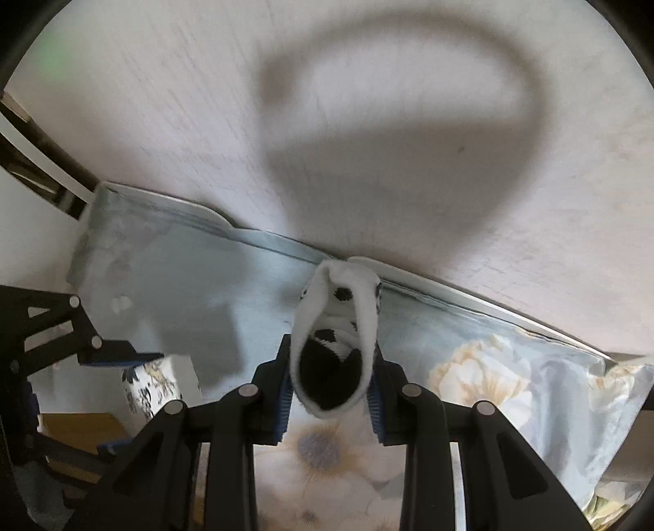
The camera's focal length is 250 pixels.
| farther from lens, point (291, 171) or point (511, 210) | Point (291, 171). |
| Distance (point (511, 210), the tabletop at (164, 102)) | 20.1 centimeters. |
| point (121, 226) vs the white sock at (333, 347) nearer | The white sock at (333, 347). |
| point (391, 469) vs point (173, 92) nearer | Point (173, 92). |
